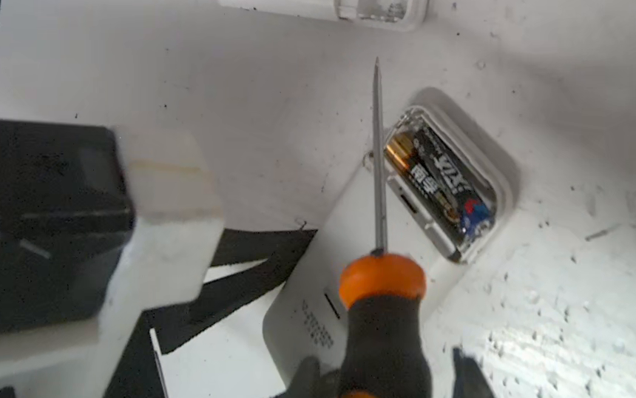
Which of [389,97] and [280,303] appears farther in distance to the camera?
[280,303]

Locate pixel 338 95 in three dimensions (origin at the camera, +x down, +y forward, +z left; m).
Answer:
(-0.044, 0.222, -0.010)

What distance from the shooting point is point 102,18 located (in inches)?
15.04

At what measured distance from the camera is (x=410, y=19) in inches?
7.19

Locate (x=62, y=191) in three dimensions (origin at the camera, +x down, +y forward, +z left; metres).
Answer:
(-0.003, 0.105, 0.048)

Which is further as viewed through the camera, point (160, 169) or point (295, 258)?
point (295, 258)

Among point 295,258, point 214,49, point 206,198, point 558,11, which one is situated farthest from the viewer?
point 214,49

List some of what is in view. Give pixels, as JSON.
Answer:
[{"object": "orange-and-black screwdriver", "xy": [377, 338]}]

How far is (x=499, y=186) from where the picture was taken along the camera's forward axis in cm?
16.9

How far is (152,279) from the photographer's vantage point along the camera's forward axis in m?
0.120

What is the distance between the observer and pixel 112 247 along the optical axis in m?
0.110

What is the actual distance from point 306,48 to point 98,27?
0.748 ft

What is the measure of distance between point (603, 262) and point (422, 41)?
0.098 metres

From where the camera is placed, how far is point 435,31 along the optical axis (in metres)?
0.183

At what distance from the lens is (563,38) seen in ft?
0.490

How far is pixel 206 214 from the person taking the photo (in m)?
0.117

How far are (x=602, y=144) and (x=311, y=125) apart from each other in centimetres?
12.9
